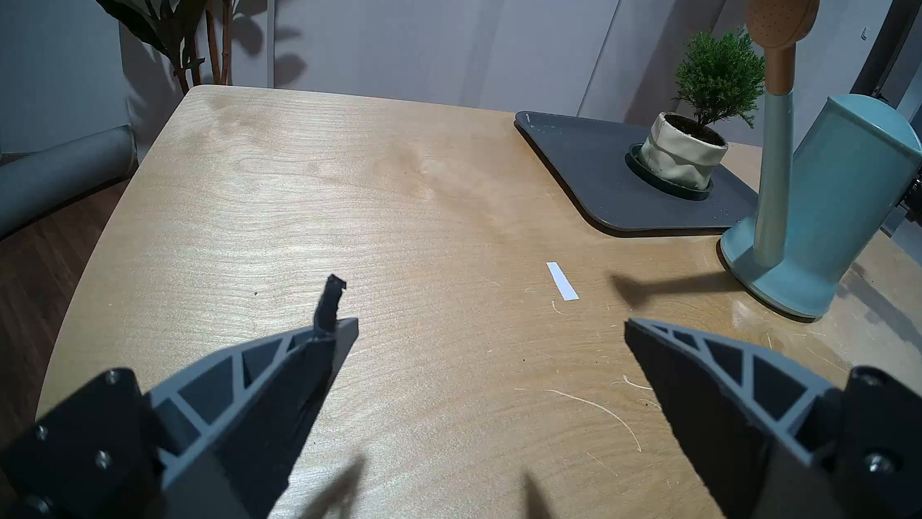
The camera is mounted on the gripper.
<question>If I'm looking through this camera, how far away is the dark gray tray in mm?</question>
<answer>552 mm</answer>
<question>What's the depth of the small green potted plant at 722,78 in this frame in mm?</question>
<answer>496 mm</answer>
